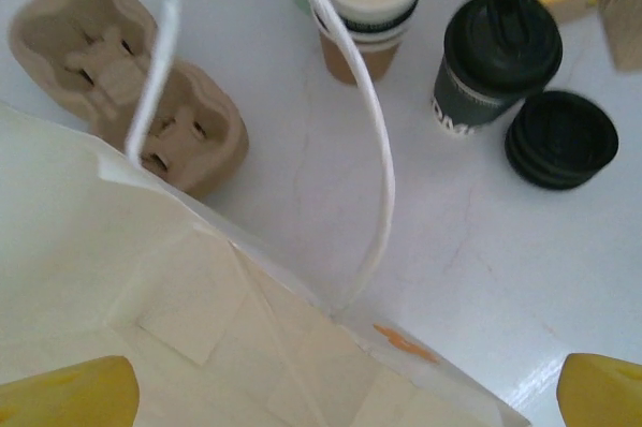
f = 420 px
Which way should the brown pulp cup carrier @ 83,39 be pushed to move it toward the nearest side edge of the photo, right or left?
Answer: left
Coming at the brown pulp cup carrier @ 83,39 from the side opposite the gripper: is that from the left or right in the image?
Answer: left
